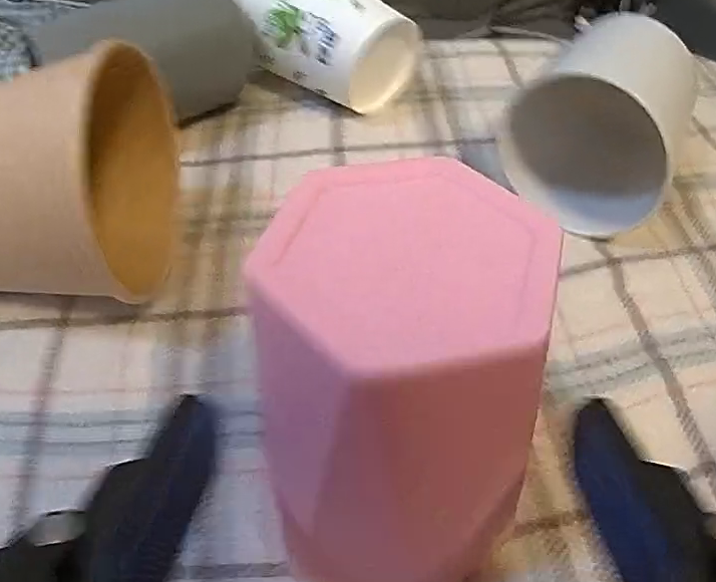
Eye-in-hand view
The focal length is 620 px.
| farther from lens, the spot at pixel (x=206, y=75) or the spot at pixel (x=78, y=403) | the spot at pixel (x=206, y=75) |
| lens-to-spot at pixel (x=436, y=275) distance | 92 mm |
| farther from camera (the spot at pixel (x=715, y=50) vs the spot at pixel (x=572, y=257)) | the spot at pixel (x=715, y=50) |
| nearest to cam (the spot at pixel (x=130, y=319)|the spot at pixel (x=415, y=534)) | the spot at pixel (x=415, y=534) |
